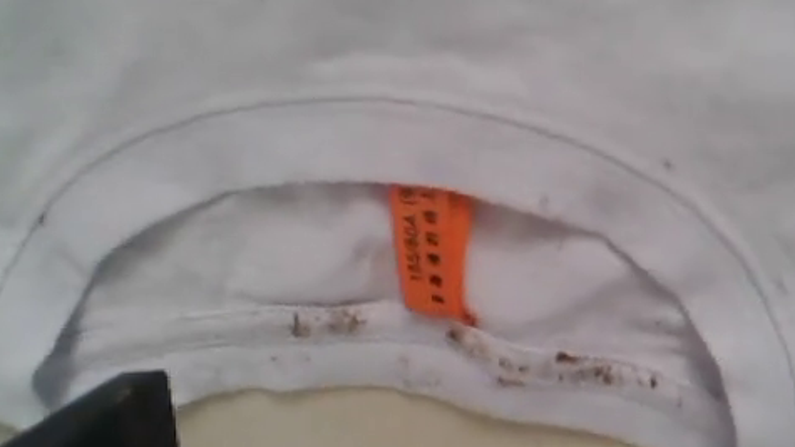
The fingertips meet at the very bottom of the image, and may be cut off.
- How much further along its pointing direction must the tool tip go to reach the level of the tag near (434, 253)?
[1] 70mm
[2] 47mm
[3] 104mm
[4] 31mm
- [1]
